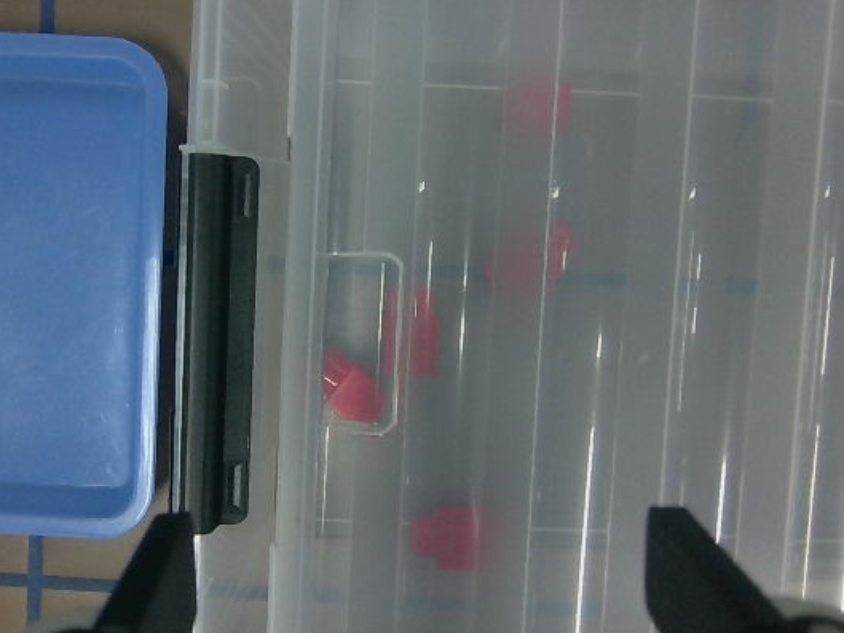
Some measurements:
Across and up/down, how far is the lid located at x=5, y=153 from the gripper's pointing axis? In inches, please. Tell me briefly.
Shift 10.1in to the left and 3.5in up.
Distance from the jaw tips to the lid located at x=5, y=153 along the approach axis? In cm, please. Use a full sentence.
The axial distance from the jaws to the lid located at x=5, y=153 is 35.8cm.
